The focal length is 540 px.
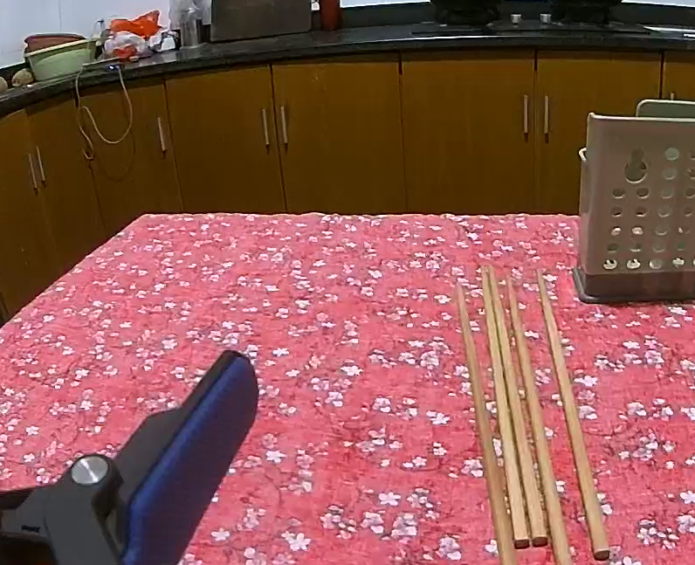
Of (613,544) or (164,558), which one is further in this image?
(613,544)

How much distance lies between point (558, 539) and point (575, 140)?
1384 millimetres

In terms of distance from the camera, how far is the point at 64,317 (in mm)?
427

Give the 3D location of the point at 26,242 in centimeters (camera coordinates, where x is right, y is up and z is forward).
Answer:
(-100.7, 8.0, 144.6)

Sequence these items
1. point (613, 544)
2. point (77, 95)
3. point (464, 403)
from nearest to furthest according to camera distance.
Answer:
point (613, 544), point (464, 403), point (77, 95)

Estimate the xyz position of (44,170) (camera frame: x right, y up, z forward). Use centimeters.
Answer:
(-99.1, 30.5, 149.9)

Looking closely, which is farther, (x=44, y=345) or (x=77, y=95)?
(x=77, y=95)

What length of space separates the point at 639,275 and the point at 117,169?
171.9cm

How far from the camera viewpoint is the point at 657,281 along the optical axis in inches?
13.67

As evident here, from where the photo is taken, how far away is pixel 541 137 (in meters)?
1.384

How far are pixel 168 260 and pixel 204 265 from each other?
44mm

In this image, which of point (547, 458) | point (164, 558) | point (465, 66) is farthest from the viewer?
point (465, 66)

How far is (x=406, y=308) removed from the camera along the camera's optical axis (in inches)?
15.65

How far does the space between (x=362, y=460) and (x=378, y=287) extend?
0.601ft

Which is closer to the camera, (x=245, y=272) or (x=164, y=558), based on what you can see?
(x=164, y=558)

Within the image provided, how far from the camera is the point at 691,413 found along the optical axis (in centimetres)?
24.9

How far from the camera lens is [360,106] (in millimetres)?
1445

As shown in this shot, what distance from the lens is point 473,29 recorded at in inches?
55.16

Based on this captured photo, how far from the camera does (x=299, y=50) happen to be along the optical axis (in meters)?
1.406

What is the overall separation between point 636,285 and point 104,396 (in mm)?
385

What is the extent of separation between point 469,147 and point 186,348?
1233mm

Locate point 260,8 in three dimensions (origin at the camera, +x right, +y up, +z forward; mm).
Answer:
(-376, 1006, 1834)

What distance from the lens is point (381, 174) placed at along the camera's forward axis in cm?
152.9
